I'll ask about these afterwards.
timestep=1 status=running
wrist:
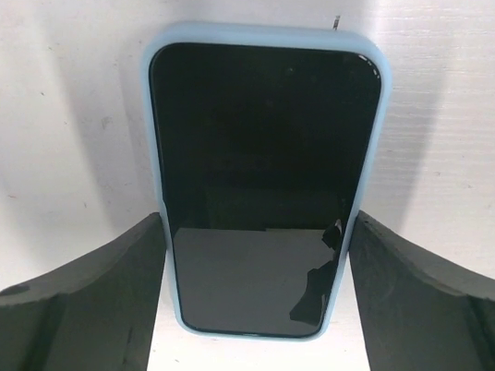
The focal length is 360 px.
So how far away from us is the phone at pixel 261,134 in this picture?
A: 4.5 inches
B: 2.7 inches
A
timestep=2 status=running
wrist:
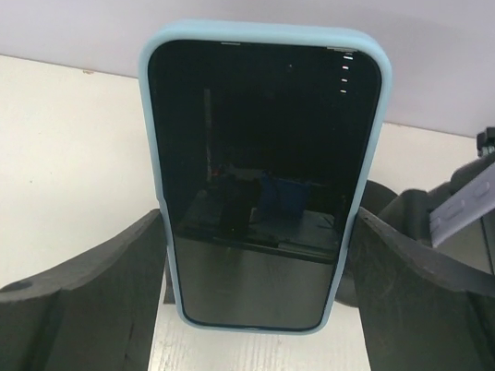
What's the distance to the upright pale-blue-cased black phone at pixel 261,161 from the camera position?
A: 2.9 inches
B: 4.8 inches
B
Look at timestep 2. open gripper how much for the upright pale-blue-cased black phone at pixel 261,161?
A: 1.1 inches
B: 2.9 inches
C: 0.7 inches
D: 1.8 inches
B
